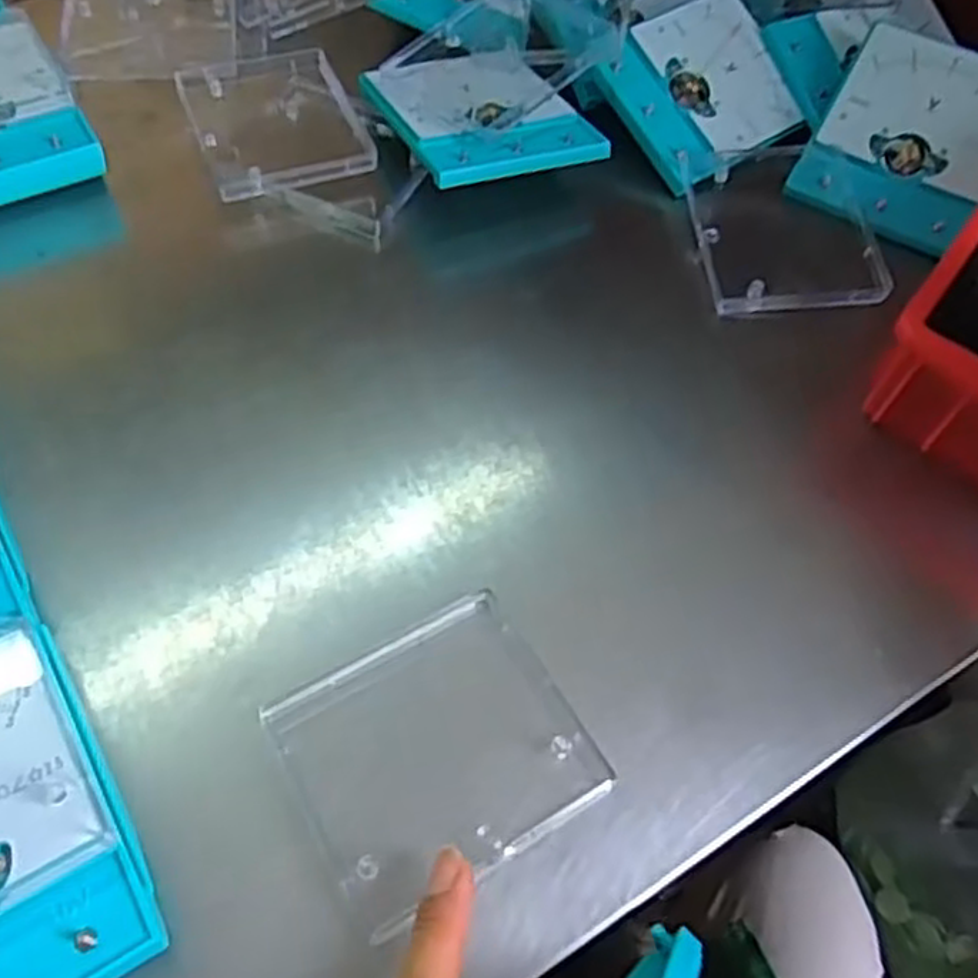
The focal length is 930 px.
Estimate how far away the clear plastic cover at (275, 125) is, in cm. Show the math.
Edges: (196, 142), (355, 109)
Physical size ≈ 8.9 cm
Size in the image = sqrt((355 - 196)^2 + (142 - 109)^2) = 162 px
Distance from the camera = focal length * physical size / size in the image = 930 * 8.9 / 162 = 51.1 cm
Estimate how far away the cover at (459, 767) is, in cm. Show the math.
Edges: (314, 835), (551, 678)
Physical size ≈ 10.0 cm
Size in the image = sqrt((551 - 314)^2 + (835 - 678)^2) = 284 px
Distance from the camera = focal length * physical size / size in the image = 930 * 10.0 / 284 = 32.7 cm
